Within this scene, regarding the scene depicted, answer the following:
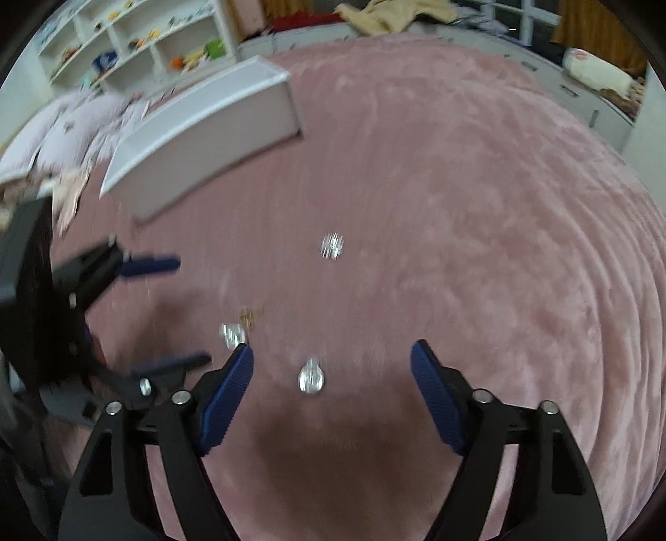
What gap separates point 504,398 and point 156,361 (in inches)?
12.44

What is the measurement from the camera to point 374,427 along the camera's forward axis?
0.15 metres

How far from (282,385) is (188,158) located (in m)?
0.30

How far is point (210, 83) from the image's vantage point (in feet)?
1.00

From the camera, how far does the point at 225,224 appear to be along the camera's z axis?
0.884 ft

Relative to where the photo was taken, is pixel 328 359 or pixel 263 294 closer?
pixel 328 359

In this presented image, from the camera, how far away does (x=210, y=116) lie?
9.34 inches

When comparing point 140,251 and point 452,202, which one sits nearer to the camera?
point 452,202

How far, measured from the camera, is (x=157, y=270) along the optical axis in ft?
0.58

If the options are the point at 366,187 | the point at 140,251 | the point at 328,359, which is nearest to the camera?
the point at 328,359

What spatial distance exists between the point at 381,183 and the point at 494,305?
166mm

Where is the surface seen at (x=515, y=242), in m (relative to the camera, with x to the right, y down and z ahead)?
(0.175, -0.033, 0.198)

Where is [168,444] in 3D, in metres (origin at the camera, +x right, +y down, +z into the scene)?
(-0.047, 0.048, 0.049)

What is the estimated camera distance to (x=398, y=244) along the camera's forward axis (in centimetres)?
22.2

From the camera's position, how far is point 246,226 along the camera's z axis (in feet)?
0.86

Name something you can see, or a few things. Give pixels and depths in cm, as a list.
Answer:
- brooch (331, 246): 23.2 cm
- blanket (458, 207): 23.0 cm

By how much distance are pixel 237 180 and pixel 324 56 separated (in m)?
0.68

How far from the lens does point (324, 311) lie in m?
0.20
